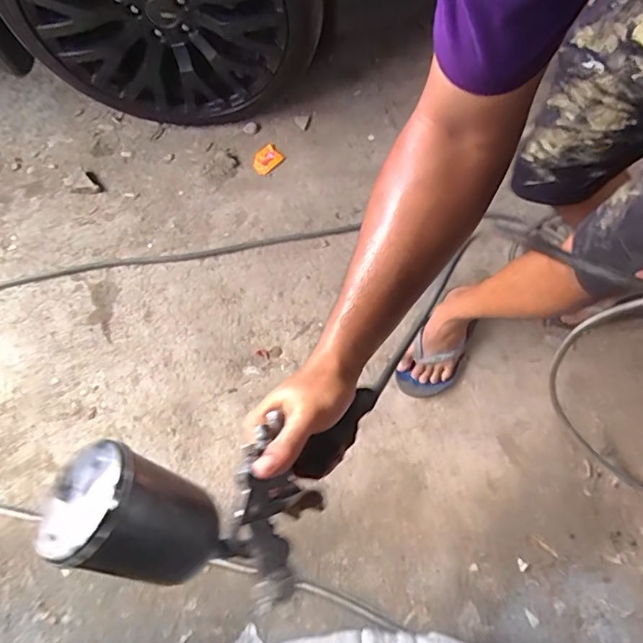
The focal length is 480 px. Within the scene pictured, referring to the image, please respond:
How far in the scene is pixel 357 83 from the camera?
1.370m

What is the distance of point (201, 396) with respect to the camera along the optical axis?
110.0 centimetres

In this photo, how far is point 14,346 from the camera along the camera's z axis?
116.9 cm

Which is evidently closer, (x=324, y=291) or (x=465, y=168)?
(x=465, y=168)

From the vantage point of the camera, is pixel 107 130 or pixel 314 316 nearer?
pixel 314 316

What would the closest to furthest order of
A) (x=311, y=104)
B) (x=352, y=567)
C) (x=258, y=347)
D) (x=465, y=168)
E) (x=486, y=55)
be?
1. (x=486, y=55)
2. (x=465, y=168)
3. (x=352, y=567)
4. (x=258, y=347)
5. (x=311, y=104)

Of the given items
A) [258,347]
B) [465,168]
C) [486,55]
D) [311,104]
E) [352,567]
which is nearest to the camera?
[486,55]

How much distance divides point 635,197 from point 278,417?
54.1cm

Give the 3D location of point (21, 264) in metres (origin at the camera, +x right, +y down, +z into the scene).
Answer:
(-0.773, -0.146, 1.236)

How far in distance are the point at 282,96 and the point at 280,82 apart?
0.054 m

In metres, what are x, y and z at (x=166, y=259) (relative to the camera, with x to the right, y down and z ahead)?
(-0.394, -0.157, 1.224)

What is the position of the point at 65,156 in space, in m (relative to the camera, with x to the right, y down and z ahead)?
(-0.718, -0.463, 1.346)

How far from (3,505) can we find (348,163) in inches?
45.40

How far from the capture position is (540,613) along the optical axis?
3.192 ft

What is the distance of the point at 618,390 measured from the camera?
3.655ft

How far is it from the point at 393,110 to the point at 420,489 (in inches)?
39.11

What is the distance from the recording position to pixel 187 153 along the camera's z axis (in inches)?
52.67

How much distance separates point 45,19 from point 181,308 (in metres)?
0.677

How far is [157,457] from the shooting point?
1.068 metres

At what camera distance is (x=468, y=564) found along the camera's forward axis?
990 mm

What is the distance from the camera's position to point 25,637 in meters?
0.971

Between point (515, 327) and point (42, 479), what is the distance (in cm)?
112.6
